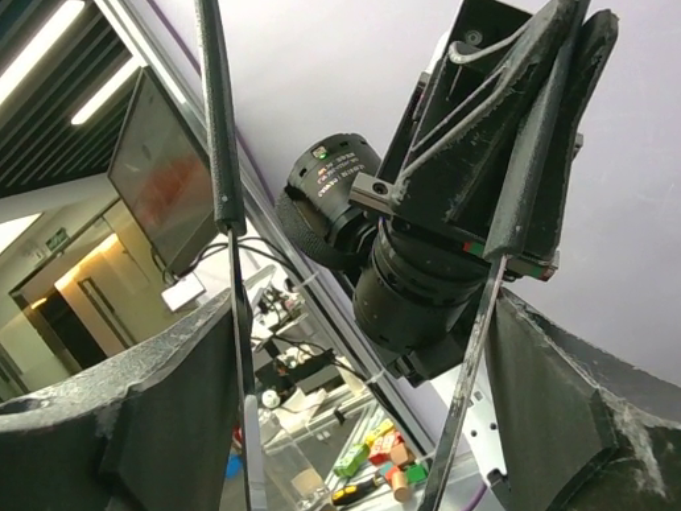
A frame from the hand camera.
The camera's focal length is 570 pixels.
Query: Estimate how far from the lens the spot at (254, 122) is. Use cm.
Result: 79.9
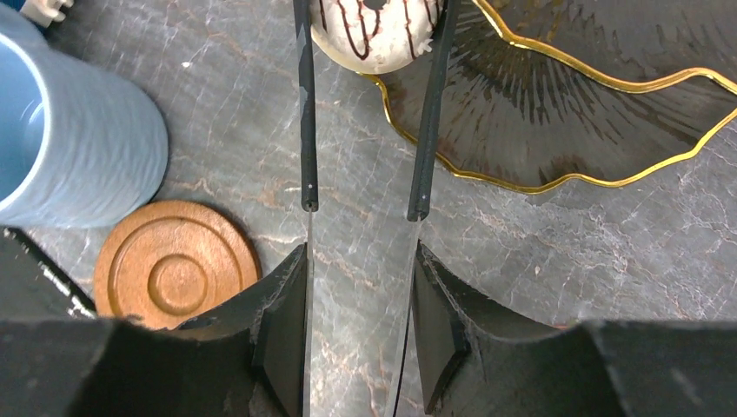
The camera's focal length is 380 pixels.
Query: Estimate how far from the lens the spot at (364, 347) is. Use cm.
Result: 24.5
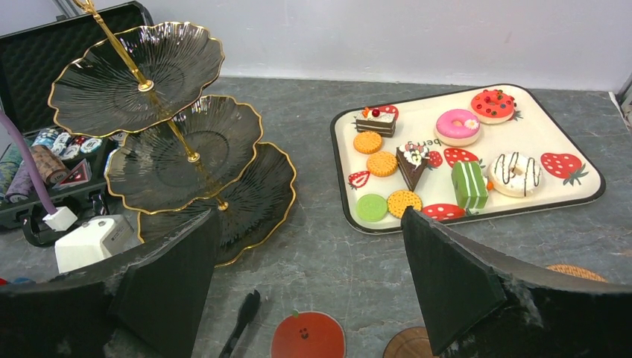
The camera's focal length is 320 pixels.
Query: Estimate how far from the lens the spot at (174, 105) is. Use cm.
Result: 29.5
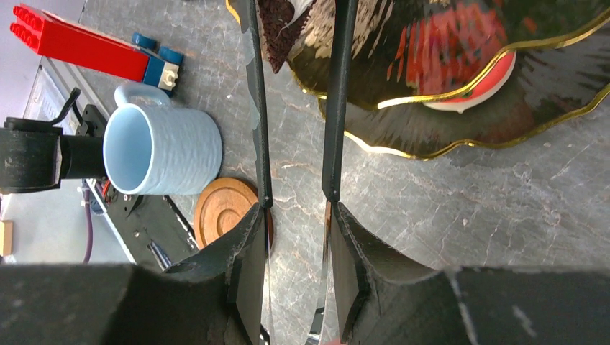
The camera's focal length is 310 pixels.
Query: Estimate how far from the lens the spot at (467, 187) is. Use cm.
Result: 23.1
